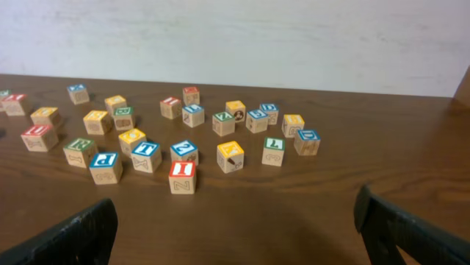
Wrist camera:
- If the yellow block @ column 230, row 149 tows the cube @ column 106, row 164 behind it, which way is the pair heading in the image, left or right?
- Right.
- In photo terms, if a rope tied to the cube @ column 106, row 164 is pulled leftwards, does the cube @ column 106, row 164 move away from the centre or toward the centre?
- Away from the centre.
